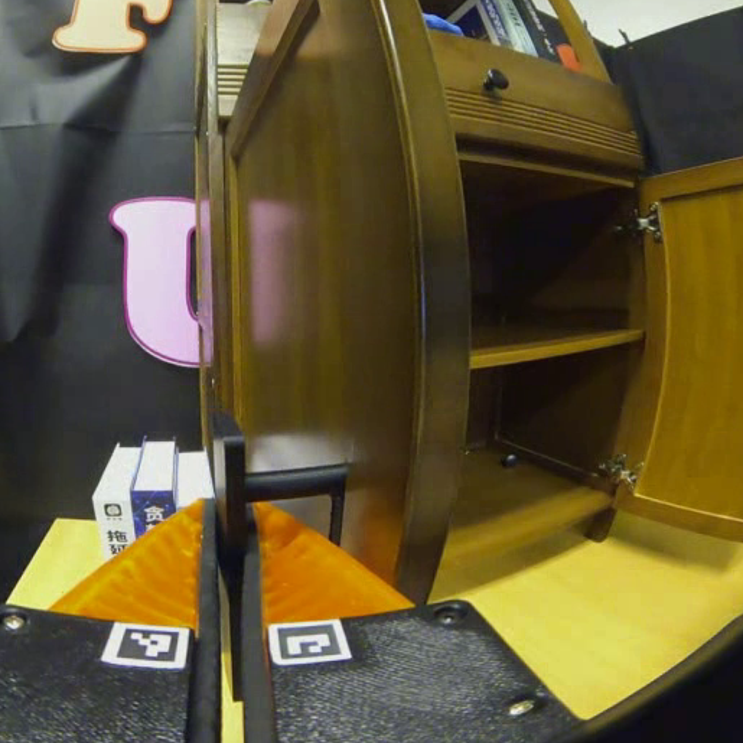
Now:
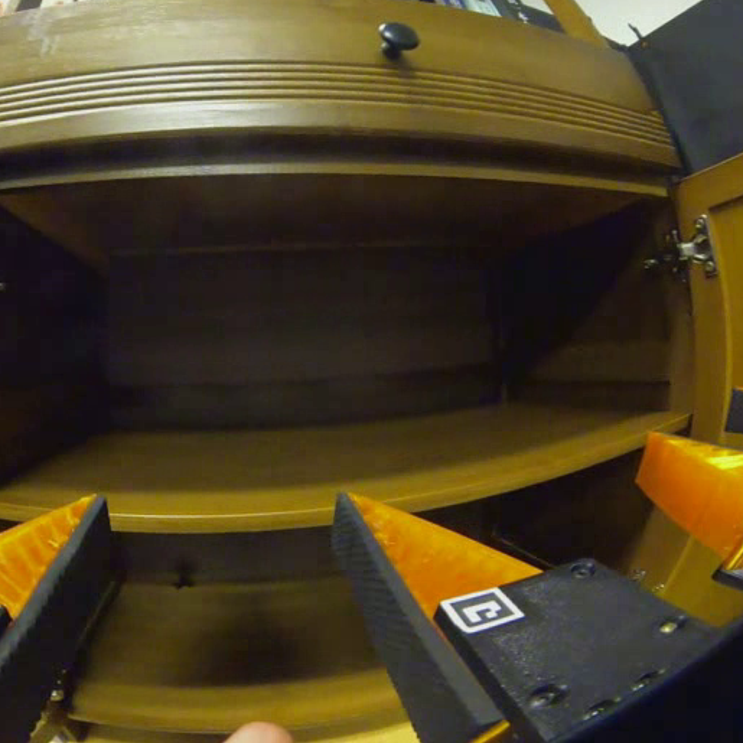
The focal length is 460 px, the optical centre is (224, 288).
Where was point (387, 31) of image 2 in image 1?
[490, 73]
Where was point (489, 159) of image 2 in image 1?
[534, 158]
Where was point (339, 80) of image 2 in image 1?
[457, 101]
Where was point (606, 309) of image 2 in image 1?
[585, 257]
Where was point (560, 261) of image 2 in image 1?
[552, 222]
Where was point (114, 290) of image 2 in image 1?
hidden
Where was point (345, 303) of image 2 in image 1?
hidden
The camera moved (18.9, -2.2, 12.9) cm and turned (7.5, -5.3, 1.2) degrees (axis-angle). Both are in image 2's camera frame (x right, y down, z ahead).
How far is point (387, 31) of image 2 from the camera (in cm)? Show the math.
Same point in image 1: (490, 73)
Lens distortion: too large to triangulate
Depth by eye ≈ 22.3 cm
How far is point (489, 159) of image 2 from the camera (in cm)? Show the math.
Same point in image 1: (534, 158)
Lens distortion: too large to triangulate
Depth by eye ≈ 23.5 cm
